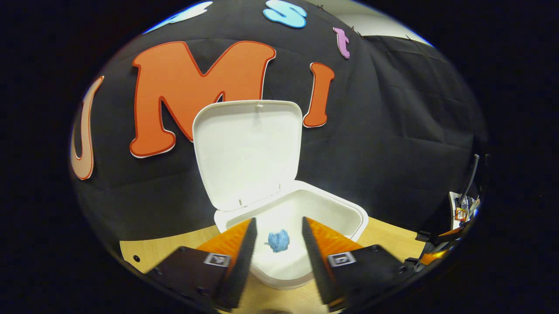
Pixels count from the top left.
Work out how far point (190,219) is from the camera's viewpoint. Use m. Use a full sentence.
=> The depth of point (190,219) is 0.31 metres.
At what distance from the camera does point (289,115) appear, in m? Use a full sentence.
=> Point (289,115) sits 0.26 metres from the camera.
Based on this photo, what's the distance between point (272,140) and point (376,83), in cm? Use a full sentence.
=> Measured point to point, point (272,140) and point (376,83) are 64 centimetres apart.
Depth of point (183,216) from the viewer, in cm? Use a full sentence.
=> Point (183,216) appears at a camera distance of 29 centimetres.
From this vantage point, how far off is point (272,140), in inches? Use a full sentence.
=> The estimated depth of point (272,140) from the camera is 10 inches.
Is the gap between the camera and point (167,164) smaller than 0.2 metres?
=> no
